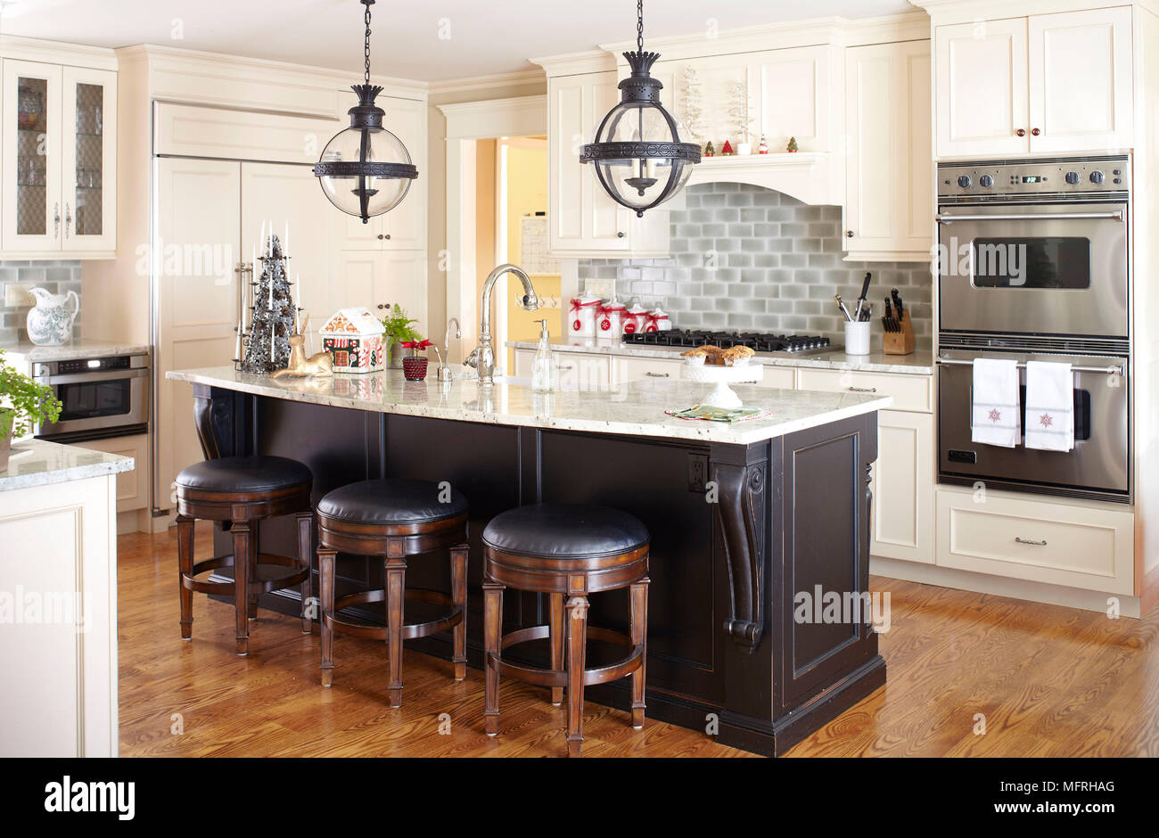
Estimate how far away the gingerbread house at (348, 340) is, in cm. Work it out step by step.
Edge pixels: (318, 332), (384, 332)
True size ≈ 26.2 cm
Apparent size = 384 - 318 = 66 px
Focal length ≈ 1110 px
Depth = focal length × true size / apparent size = 1110 × 26.2 / 66 = 440.6 cm
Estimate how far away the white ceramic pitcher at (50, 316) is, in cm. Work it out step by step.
Edge pixels: (44, 288), (44, 345)
True size ≈ 29.0 cm
Apparent size = 345 - 288 = 57 px
Depth = focal length × true size / apparent size = 1110 × 29.0 / 57 = 564.7 cm
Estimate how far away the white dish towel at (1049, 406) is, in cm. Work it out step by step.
Edge pixels: (1051, 361), (1049, 450)
True size ≈ 35.1 cm
Apparent size = √((1051 - 1049)² + (450 - 361)²) = 89 px
Depth = focal length × true size / apparent size = 1110 × 35.1 / 89 = 437.8 cm
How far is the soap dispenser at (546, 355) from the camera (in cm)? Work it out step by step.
Edge pixels: (545, 319), (542, 392)
True size ≈ 24.8 cm
Apparent size = √((545 - 542)² + (392 - 319)²) = 73 px
Depth = focal length × true size / apparent size = 1110 × 24.8 / 73 = 377.1 cm
